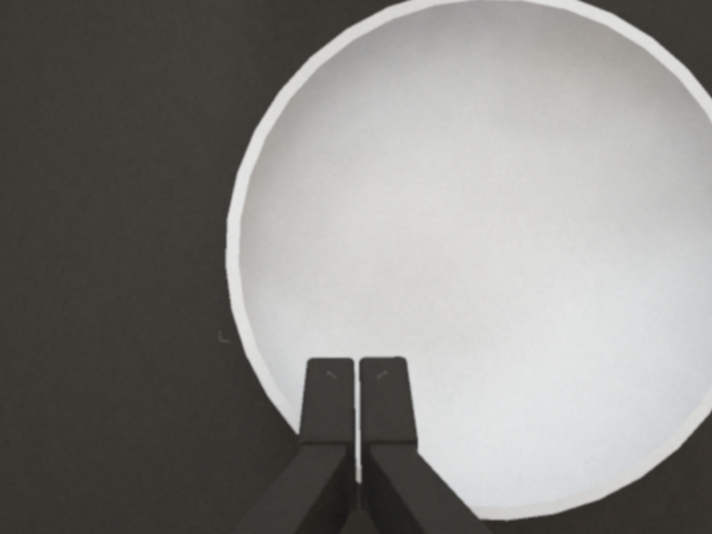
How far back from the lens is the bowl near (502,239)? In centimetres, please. 16 centimetres
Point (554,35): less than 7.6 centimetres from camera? nope
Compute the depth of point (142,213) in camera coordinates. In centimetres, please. 16 centimetres
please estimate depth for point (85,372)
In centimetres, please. 16 centimetres
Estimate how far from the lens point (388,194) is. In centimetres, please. 16 centimetres
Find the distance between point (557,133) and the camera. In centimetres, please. 15 centimetres
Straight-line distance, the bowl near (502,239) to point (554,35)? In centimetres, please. 6 centimetres
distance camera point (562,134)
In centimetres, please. 15 centimetres
